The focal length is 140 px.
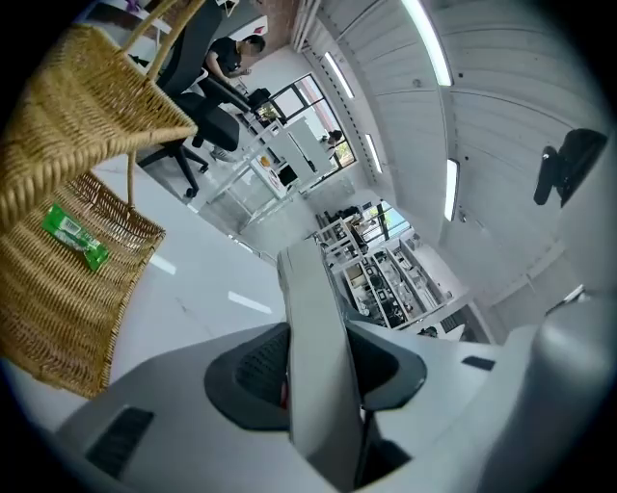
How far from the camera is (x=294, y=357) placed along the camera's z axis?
83 millimetres

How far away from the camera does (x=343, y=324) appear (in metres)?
0.089

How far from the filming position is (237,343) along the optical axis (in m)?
0.065

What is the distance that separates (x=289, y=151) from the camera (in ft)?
2.769

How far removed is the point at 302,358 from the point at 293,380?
1.6 cm

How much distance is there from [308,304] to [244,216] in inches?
57.68

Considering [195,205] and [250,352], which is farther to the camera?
[195,205]

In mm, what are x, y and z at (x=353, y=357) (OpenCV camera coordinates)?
(27, 68, 77)

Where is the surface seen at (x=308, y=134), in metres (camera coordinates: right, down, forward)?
(-0.012, -0.735, 0.779)

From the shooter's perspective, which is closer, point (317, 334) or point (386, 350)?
point (386, 350)

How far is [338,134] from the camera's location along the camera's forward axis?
2.414m

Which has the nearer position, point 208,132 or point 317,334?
point 317,334

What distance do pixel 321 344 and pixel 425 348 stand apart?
0.061 metres

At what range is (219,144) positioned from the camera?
0.594 meters

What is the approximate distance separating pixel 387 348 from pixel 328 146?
3.217 m

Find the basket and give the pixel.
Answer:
(68,288)

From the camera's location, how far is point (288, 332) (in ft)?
0.300

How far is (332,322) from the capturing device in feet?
0.300
